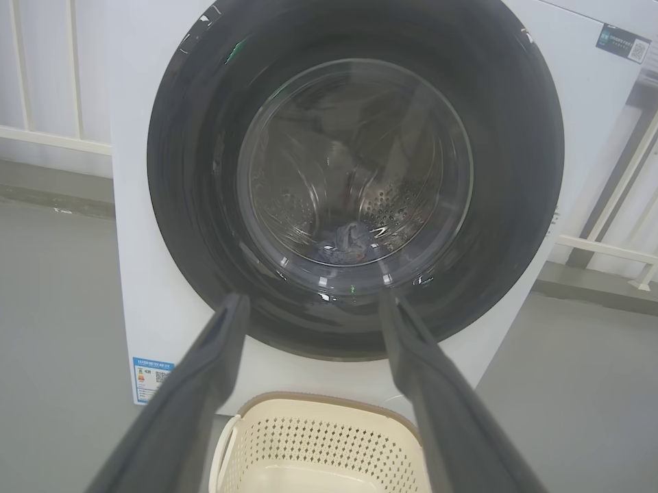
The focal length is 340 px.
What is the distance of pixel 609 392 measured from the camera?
842 millimetres

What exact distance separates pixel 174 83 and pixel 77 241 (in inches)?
35.29

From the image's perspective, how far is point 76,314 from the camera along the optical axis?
28.34 inches

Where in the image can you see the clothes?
[347, 239]

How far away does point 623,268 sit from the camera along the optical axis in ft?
4.87

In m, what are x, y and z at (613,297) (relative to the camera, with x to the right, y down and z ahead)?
(1.138, 0.205, 1.315)

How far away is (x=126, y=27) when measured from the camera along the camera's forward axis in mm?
313

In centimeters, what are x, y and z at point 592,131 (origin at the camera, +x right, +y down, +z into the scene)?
(31.6, -13.7, 39.0)

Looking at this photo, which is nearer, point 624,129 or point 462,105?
point 462,105

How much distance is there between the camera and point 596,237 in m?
1.38

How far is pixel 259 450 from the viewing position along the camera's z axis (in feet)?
1.66

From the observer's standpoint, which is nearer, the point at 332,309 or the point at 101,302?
the point at 332,309

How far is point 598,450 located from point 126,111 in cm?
100.1

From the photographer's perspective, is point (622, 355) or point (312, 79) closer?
point (312, 79)

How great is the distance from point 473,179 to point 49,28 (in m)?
1.17

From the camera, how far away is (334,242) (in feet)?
1.50

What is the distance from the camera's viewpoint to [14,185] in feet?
3.31

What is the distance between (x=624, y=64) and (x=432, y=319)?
369mm
